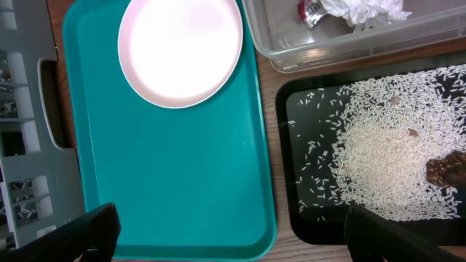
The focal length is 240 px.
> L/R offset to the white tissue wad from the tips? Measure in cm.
right by 13
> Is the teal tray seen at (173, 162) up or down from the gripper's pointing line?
down
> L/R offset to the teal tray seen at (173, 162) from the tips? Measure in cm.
left by 9
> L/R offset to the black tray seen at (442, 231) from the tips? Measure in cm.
right by 23
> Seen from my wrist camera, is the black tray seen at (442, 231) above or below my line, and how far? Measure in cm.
down by 14
